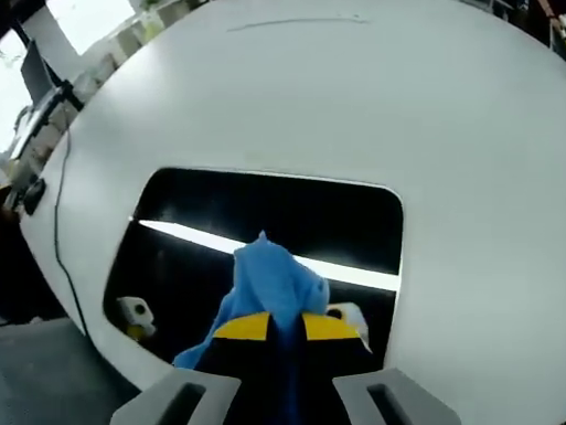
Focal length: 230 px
When the spot at pixel (236, 17) and the spot at pixel (324, 59) are compared by distance to the camera, the closer is the spot at pixel (324, 59).
Comparing the spot at pixel (385, 99) with the spot at pixel (166, 91), the nearer to the camera is the spot at pixel (385, 99).
In camera coordinates, the spot at pixel (158, 74) has a depth of 35.1 cm.
The depth of the spot at pixel (150, 367) is 12.9 cm.
From the viewpoint of this photo, the spot at pixel (190, 121) is 23.8 cm away.
